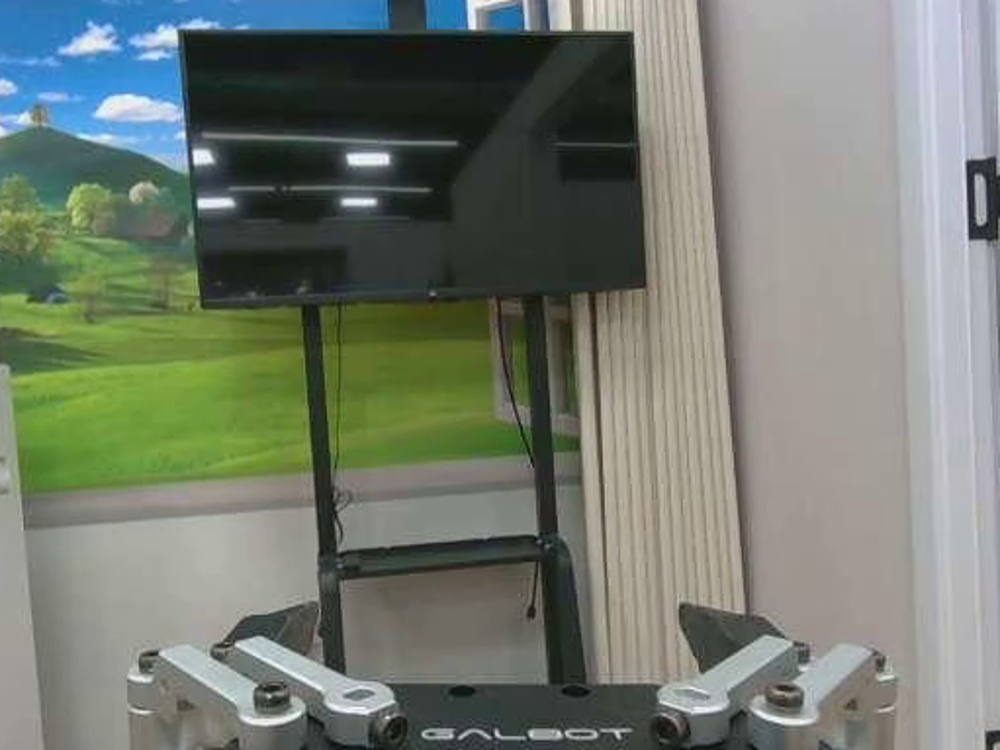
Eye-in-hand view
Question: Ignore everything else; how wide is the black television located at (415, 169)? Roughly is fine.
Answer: 2 feet.

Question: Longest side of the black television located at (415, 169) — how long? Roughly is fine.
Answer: 3 feet.

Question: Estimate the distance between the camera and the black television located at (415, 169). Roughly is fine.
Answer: 5 feet.

